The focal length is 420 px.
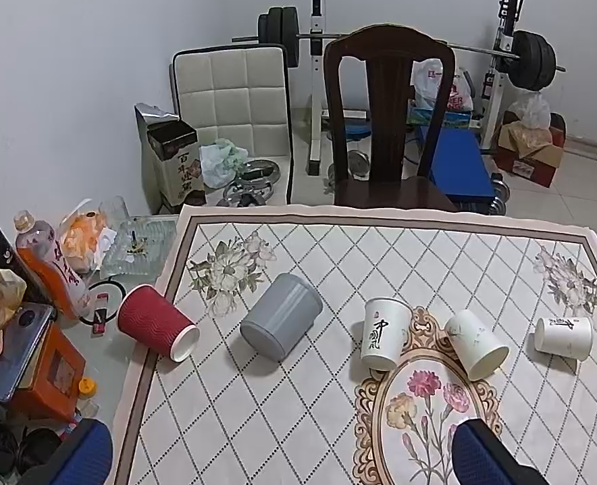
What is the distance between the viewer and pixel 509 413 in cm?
50.6

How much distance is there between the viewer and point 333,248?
0.74m

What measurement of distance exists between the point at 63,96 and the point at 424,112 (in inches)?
69.62

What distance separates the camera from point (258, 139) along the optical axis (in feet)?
4.88

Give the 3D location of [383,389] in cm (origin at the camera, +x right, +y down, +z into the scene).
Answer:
(12.1, 20.3, 54.7)

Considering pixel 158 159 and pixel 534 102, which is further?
pixel 534 102

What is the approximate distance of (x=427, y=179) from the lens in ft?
4.79

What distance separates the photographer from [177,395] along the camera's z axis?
0.55 metres

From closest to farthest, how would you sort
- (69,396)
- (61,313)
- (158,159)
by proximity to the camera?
(69,396) < (61,313) < (158,159)

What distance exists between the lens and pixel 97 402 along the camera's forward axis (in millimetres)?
542

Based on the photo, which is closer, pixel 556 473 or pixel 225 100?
pixel 556 473

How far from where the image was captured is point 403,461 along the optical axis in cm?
47.1

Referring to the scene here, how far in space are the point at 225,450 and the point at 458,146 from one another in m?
1.82

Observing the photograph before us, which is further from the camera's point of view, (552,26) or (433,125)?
(552,26)

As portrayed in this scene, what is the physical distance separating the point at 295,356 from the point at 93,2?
37.58 inches

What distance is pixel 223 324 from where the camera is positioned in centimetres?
63.6

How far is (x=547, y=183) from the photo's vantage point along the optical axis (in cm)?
208.2

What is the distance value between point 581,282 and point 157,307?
769 mm

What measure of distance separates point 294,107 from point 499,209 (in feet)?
4.37

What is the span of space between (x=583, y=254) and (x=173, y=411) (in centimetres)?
83.3

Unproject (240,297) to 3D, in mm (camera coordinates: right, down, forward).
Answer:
(-95, 90, 672)

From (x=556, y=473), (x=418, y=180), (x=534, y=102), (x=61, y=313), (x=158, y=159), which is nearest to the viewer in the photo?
(x=556, y=473)

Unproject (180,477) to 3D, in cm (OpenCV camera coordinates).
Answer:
(-15.3, 30.2, 46.1)
